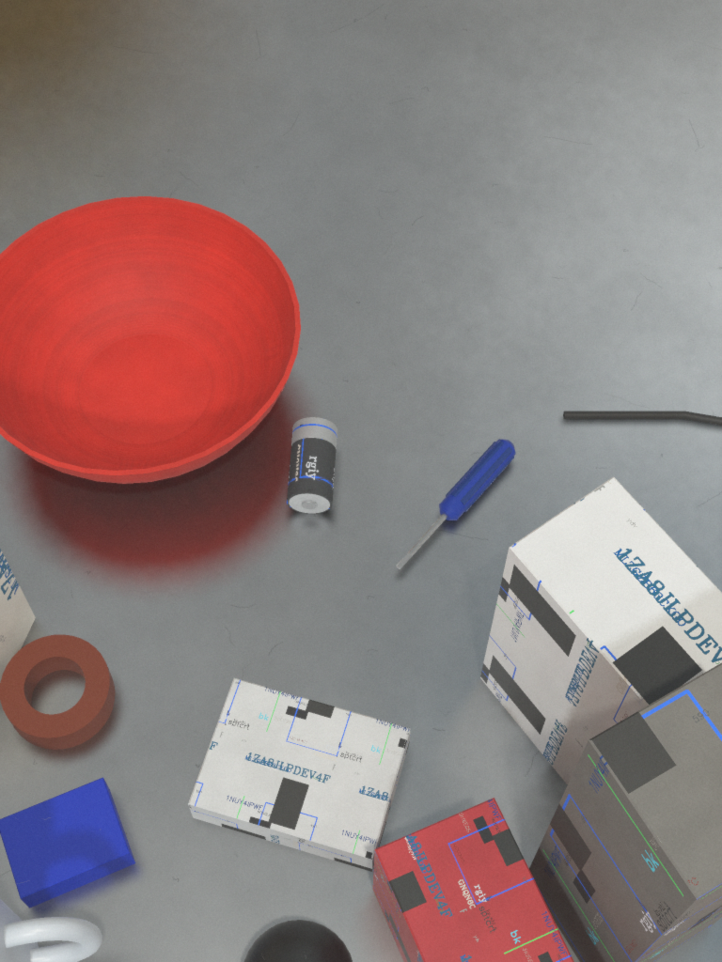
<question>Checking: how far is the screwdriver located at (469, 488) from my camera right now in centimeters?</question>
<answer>78.5</answer>
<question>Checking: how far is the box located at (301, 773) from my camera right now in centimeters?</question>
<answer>69.0</answer>
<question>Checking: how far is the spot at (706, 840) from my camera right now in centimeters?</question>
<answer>48.8</answer>
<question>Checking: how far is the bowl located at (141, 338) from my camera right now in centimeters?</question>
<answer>84.6</answer>
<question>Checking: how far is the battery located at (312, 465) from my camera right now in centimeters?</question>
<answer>77.8</answer>
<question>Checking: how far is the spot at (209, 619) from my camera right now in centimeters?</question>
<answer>76.0</answer>
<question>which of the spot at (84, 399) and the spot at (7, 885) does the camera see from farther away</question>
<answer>spot at (84, 399)</answer>
